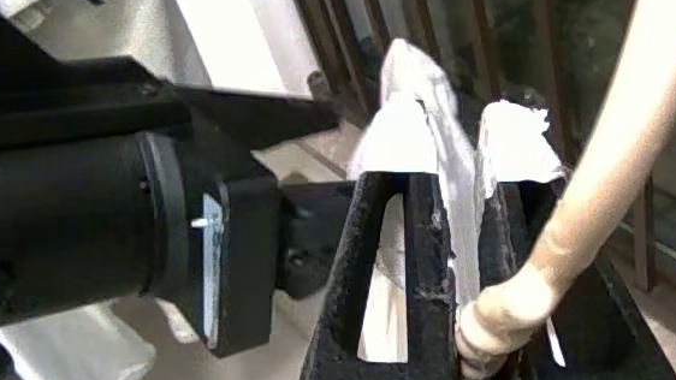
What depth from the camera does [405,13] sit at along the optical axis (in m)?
1.172

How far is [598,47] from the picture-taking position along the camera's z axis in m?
0.883

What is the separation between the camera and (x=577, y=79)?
0.957 meters

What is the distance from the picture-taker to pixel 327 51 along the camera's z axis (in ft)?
4.755

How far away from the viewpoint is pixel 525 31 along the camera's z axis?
0.973m

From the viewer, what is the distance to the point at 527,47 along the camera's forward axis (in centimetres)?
98.8
